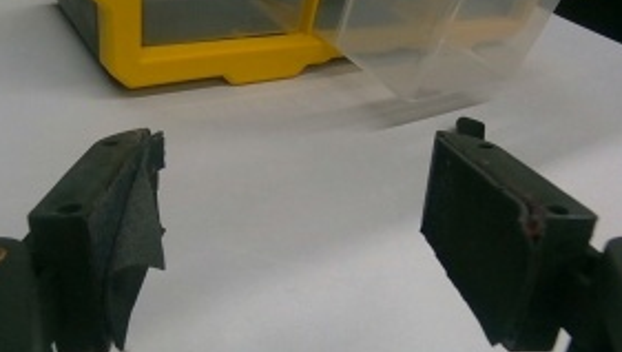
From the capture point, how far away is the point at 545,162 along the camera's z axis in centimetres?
31.8

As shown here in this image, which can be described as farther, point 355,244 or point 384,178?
point 384,178

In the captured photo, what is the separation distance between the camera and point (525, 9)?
0.30 meters

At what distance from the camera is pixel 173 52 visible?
0.885 ft

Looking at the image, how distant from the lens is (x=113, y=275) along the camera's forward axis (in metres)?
0.08

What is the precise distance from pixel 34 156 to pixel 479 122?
0.26 metres

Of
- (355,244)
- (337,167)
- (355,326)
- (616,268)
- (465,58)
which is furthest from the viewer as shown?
(465,58)

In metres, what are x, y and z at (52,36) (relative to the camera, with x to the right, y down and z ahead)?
(-0.172, -0.093, 0.307)

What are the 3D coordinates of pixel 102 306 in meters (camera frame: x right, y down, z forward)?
(-0.035, 0.022, 0.076)

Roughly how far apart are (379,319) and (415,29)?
160mm

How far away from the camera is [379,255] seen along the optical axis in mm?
215

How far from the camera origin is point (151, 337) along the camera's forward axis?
0.16 meters

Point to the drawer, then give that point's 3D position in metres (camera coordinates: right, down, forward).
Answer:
[450,7], at (0.068, -0.083, 0.249)

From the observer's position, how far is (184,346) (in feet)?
0.52

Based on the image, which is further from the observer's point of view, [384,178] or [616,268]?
[384,178]

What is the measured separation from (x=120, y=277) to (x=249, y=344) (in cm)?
9.0

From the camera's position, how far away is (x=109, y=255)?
8.0cm

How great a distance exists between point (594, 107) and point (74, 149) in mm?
394
